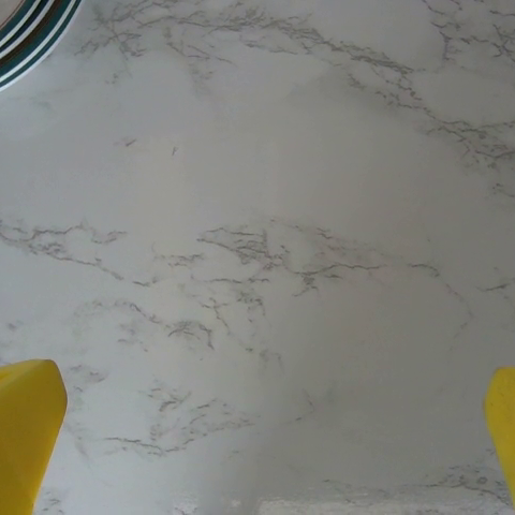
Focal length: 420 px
Q: Is the target, the round plate near column 38, row 47, left or right of where the fingers are?
A: left
Q: Vertically, in the tool's frame, how far is it from the tool tip's line to the round plate near column 38, row 47?
A: 6.1 cm up
Q: Still short of the round plate near column 38, row 47 after the jaws advance 6.7 cm straight ahead?
A: yes
